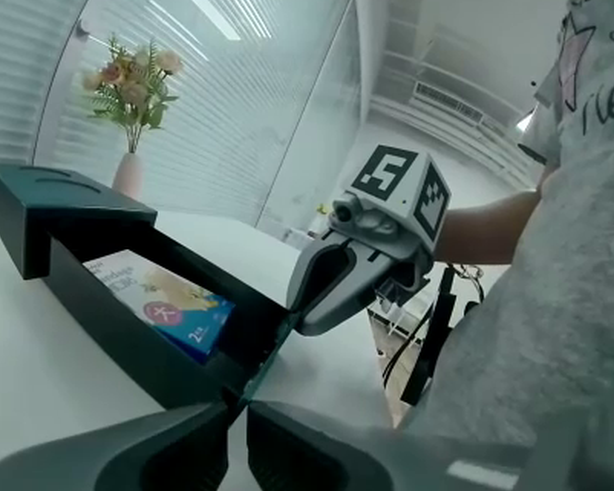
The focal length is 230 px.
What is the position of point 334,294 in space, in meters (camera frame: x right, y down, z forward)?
(0.025, 0.042, 0.205)

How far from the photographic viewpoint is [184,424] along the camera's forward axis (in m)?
0.055

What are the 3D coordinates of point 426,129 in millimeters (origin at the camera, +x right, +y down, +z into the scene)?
(1828, -1744, 3404)

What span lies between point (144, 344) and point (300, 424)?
9.2 centimetres

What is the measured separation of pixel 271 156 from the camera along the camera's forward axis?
114.2 cm

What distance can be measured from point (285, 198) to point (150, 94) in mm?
1316

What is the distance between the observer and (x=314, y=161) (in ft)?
6.239

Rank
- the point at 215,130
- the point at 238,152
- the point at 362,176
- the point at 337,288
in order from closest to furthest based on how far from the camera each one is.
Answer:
1. the point at 337,288
2. the point at 362,176
3. the point at 215,130
4. the point at 238,152

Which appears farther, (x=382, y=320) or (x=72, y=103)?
(x=382, y=320)

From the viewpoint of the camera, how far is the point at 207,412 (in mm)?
70

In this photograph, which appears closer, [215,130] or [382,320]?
[215,130]

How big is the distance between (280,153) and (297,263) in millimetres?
1104

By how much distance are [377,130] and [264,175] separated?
125.03 inches

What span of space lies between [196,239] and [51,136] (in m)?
0.345

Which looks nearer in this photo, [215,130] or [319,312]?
[319,312]

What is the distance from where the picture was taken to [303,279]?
235mm

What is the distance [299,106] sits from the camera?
119.2 cm

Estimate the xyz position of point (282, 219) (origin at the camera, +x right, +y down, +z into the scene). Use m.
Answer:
(-0.179, -0.199, 1.763)

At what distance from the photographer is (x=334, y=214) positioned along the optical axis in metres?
0.258

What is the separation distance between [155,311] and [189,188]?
0.653 m

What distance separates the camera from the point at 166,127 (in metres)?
0.496

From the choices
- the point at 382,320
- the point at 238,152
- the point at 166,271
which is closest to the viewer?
the point at 166,271

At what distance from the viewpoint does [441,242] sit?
0.256 meters
